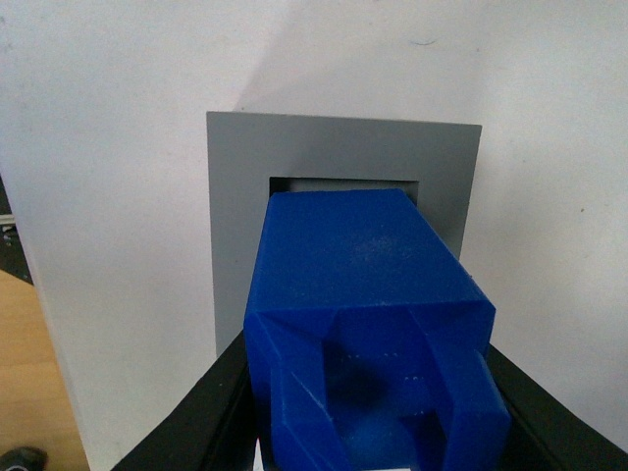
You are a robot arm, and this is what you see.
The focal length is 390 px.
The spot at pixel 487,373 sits 6.5 cm from the camera.
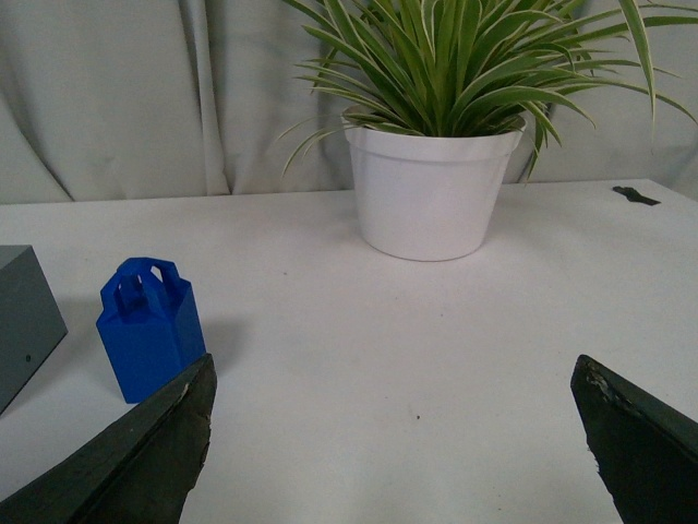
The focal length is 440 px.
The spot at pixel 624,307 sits 38.8 cm from the camera.
